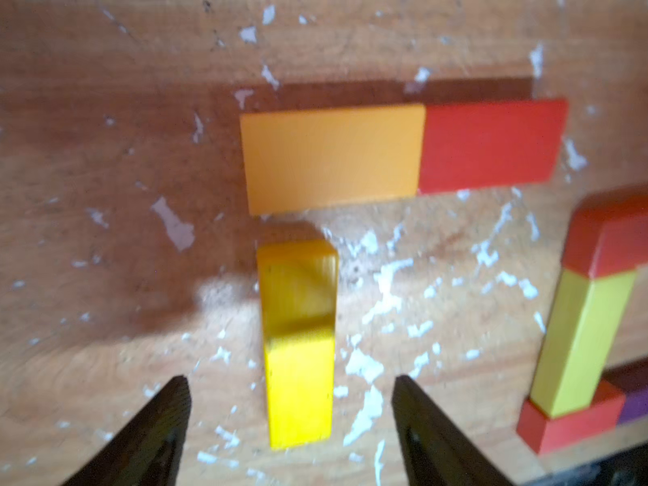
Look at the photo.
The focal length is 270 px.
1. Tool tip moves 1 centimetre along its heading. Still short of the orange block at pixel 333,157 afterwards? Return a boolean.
true
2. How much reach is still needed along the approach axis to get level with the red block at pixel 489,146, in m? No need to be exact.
The red block at pixel 489,146 is 0.04 metres ahead.
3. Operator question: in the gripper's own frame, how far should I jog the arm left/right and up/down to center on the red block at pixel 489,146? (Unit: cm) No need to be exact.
The sideways and vertical offset from the gripper's axis to the red block at pixel 489,146 is 7 centimetres right and 7 centimetres up.
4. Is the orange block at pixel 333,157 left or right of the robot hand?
Pretty sure it's right.
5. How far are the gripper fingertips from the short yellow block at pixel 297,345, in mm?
Estimated at 16 millimetres.
